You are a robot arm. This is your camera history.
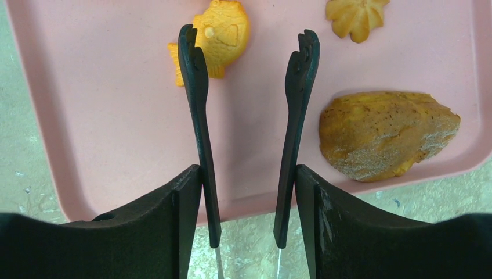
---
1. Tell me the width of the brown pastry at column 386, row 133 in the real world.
5.8 centimetres
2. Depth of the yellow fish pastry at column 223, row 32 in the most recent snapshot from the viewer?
15.8 centimetres
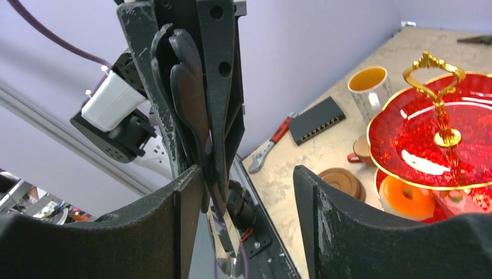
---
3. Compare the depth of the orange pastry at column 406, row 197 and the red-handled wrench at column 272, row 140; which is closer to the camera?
the orange pastry
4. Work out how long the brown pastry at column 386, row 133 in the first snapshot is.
9.3 centimetres
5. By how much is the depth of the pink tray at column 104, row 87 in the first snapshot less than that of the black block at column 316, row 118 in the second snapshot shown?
57.6 centimetres
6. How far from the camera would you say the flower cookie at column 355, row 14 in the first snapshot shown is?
16.7 centimetres
